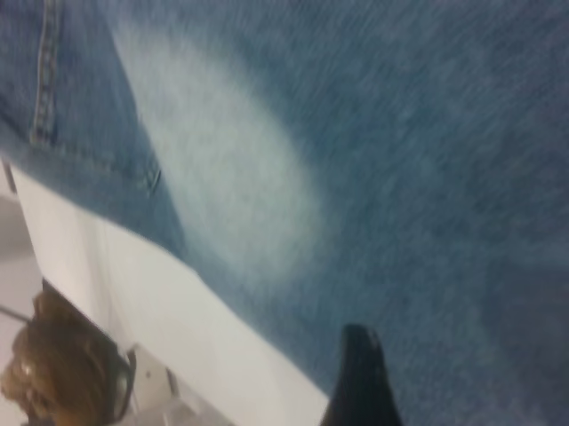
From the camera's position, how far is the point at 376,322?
0.162 m

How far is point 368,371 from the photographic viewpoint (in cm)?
10.1

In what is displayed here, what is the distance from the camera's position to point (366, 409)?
0.292 ft
